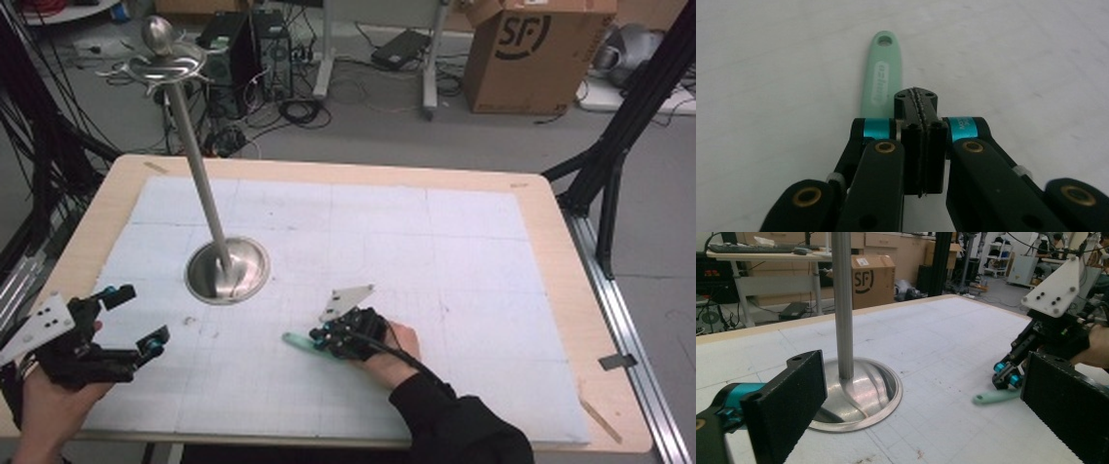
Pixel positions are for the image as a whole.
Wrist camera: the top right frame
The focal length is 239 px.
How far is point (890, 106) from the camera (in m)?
0.102
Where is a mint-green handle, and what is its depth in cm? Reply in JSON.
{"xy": [882, 72], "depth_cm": 12.2}
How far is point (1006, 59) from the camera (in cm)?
12.9
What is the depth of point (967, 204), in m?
0.061
